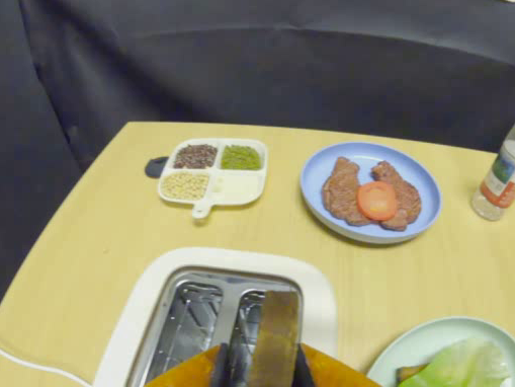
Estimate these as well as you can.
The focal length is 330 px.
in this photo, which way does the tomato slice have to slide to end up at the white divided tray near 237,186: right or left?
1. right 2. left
2. left
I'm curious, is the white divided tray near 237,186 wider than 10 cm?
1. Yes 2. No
1. Yes
